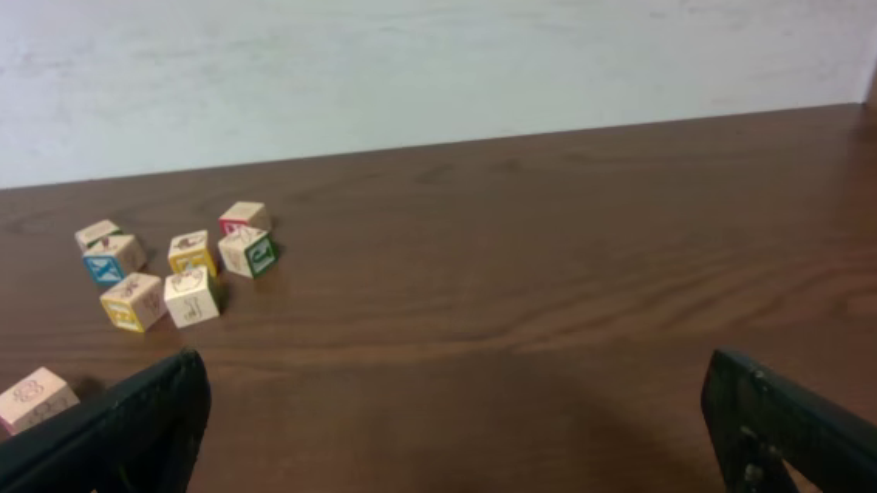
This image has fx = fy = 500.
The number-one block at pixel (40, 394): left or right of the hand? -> left
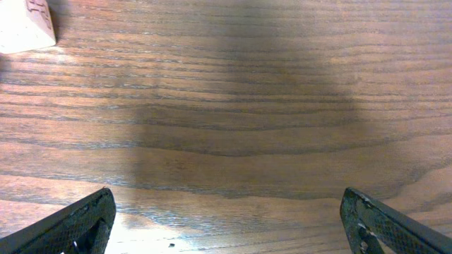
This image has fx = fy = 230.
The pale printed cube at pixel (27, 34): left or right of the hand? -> left
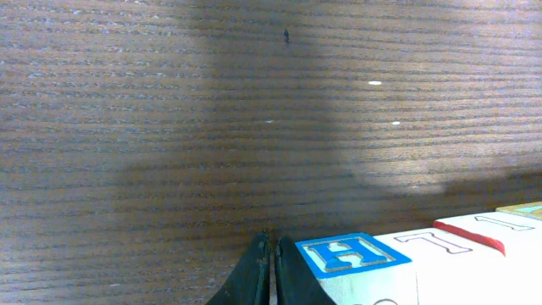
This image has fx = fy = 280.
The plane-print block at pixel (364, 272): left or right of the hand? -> right
